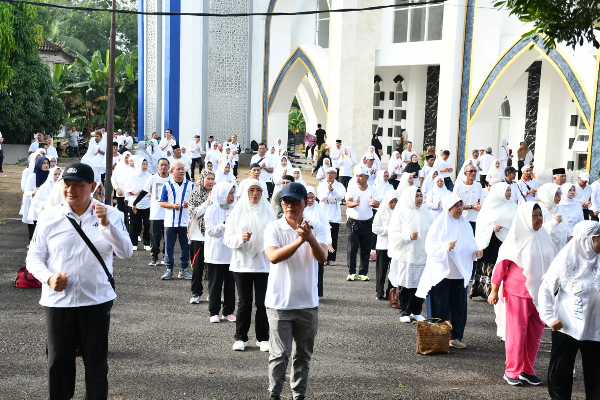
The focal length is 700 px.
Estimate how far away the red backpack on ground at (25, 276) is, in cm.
900.0
